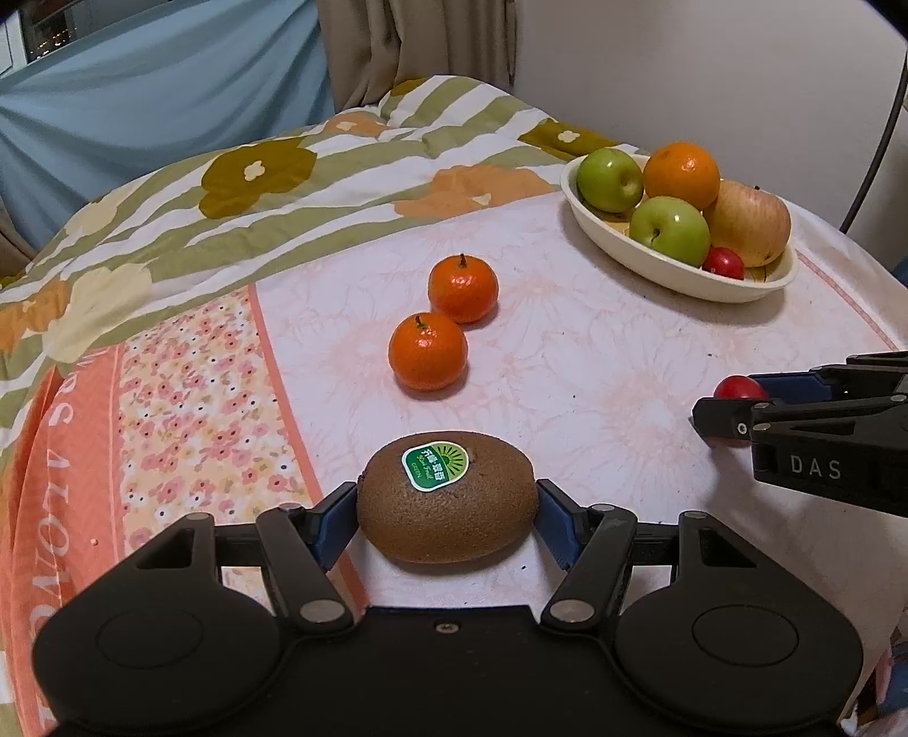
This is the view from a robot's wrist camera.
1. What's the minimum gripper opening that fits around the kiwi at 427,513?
around 0.059 meters
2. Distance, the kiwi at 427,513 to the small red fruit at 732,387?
around 0.155 meters
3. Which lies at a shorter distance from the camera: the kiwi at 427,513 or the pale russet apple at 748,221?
the kiwi
